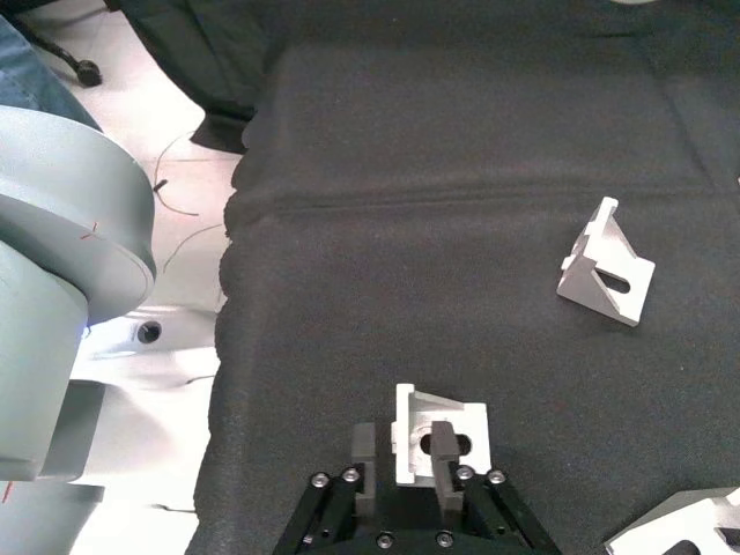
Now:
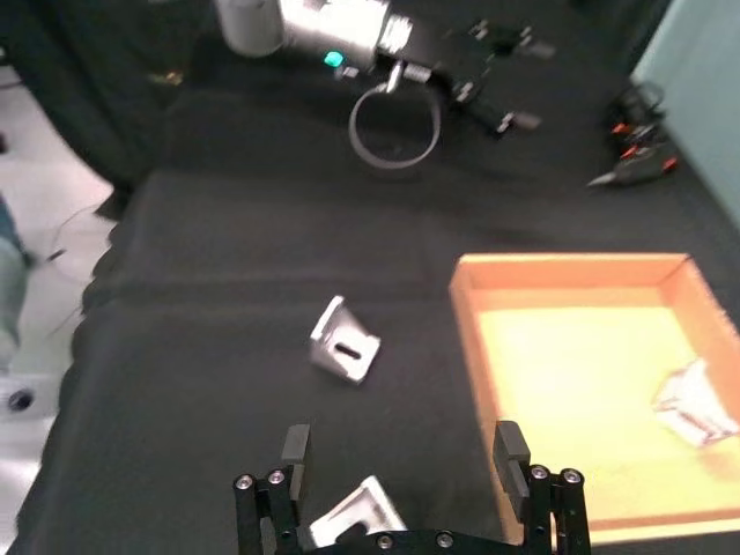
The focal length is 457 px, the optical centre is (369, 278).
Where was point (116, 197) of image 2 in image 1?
[209, 121]
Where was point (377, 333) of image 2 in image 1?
[645, 254]
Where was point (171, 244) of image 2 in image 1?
[329, 140]
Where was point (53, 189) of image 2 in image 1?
[148, 117]
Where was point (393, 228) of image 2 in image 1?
[634, 101]
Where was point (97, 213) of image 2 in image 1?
[193, 140]
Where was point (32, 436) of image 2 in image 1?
[166, 369]
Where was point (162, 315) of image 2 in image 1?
[334, 234]
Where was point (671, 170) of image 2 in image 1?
out of view
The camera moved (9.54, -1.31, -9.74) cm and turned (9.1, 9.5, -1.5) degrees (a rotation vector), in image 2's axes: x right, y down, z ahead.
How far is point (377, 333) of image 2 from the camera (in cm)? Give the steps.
Same point in image 1: (645, 254)
Lens distortion: small
Without the rotation = (645, 254) rotated by (-9.1, -9.5, 1.5) degrees = (551, 332)
Parallax in x = 551 - 377 = 174 px
Pixels from centre = 551 - 369 = 182 px
Depth = (focal length * move right - pixels from centre * move ahead) / parallax = (457 * 9.54 - 182 * (-9.74)) / 174 = (4359.78 - (-1772.68)) / 174 = 6132.46 / 174 = 35.2 cm
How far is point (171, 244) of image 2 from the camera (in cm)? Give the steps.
Same point in image 1: (329, 140)
Lens distortion: small
Without the rotation = (329, 140) rotated by (-9.1, -9.5, 1.5) degrees = (256, 212)
Parallax in x = 256 - 171 = 85 px
Pixels from centre = 256 - 369 = -113 px
Depth = (focal length * move right - pixels from centre * move ahead) / parallax = (457 * 9.54 - (-113) * (-9.74)) / 85 = (4359.78 - 1100.62) / 85 = 3259.16 / 85 = 38.3 cm
